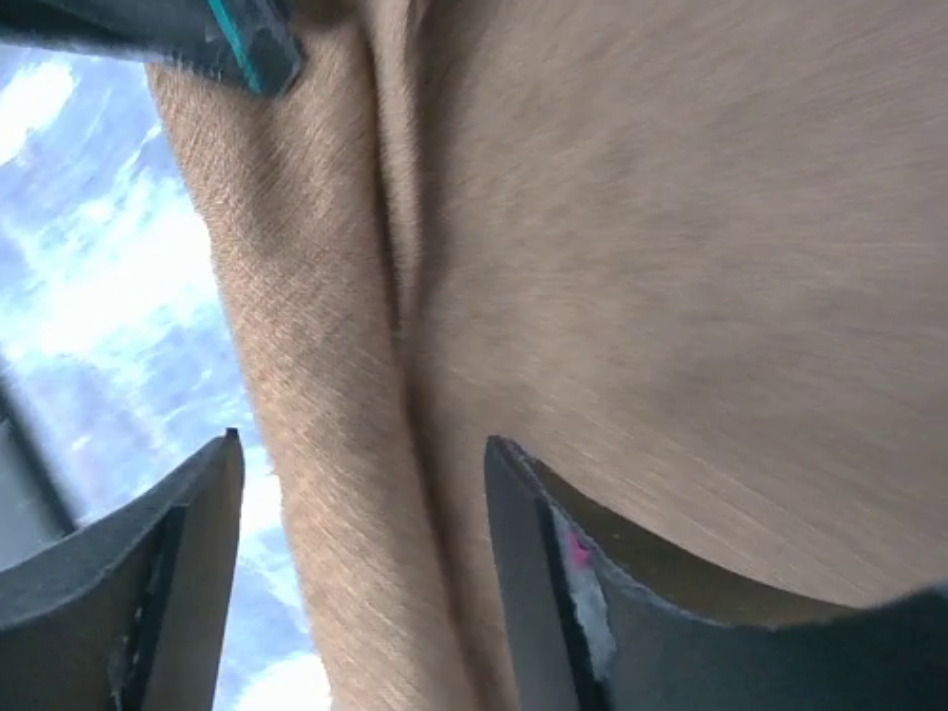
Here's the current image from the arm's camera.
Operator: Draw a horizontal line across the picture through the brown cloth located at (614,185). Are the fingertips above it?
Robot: no
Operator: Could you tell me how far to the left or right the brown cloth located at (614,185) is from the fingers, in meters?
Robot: 0.052 metres right
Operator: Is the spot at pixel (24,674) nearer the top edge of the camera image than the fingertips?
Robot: no
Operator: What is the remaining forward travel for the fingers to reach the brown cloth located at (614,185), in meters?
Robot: 0.044 metres
